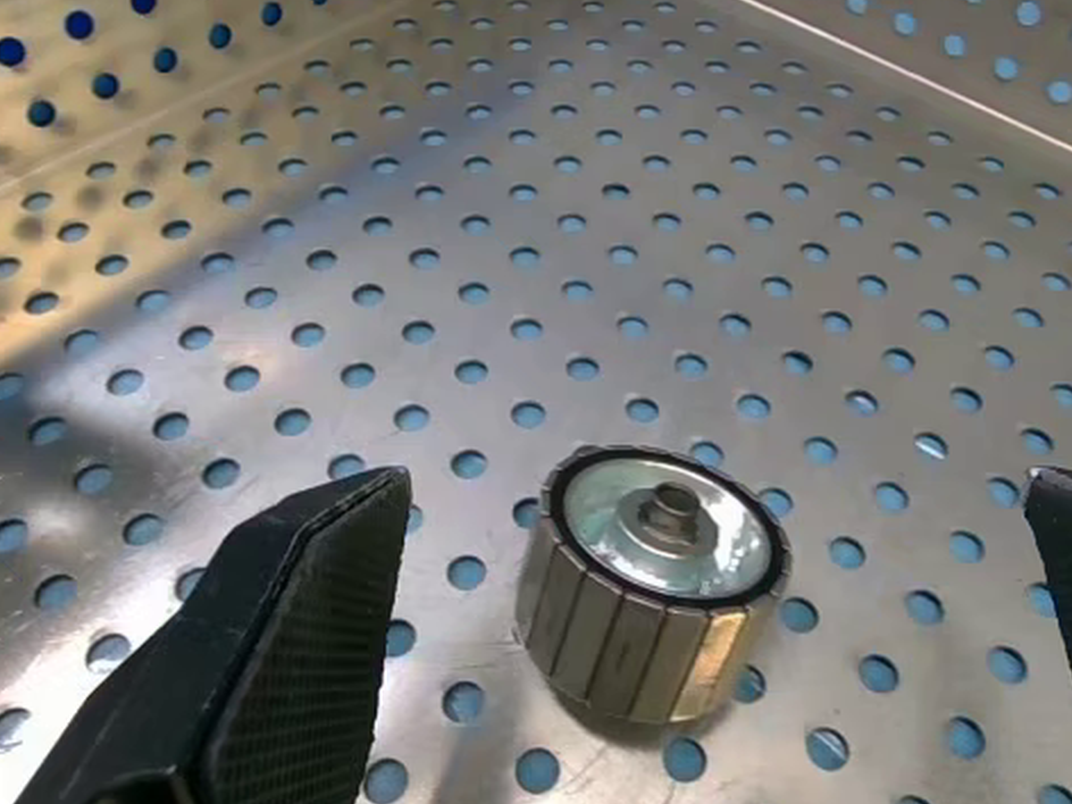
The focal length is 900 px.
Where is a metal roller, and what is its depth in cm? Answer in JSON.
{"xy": [655, 568], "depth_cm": 11.8}
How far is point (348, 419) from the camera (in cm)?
16.4
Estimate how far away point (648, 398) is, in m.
0.171
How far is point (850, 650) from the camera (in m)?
0.143
